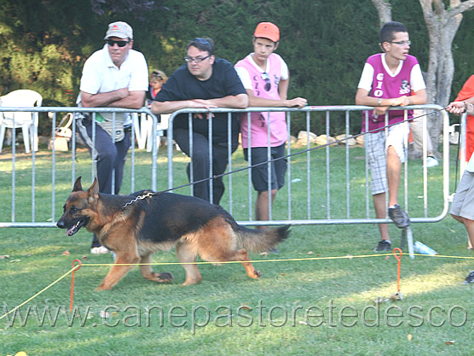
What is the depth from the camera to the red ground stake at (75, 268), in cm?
1025.0
